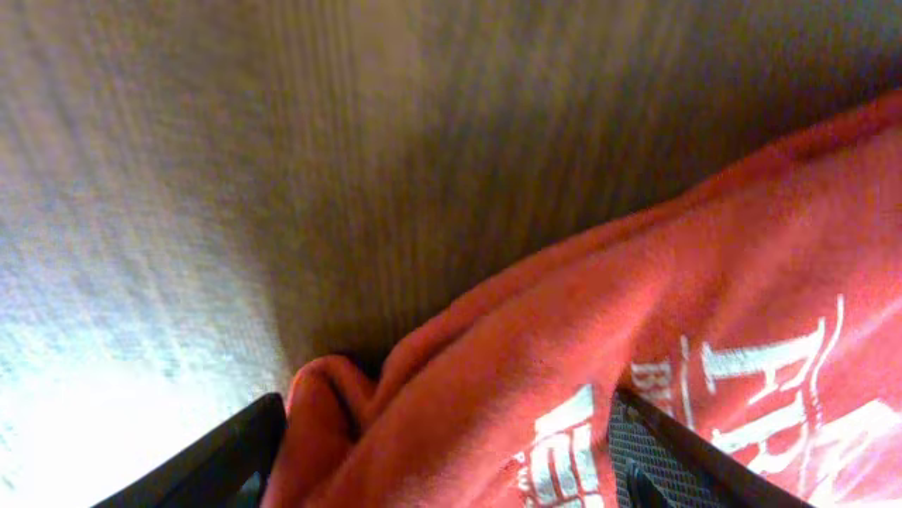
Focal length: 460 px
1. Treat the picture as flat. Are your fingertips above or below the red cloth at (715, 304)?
below
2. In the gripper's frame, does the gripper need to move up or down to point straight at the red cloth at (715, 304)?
up
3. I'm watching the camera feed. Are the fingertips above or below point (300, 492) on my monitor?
above
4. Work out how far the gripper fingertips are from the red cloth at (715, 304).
0.061 m
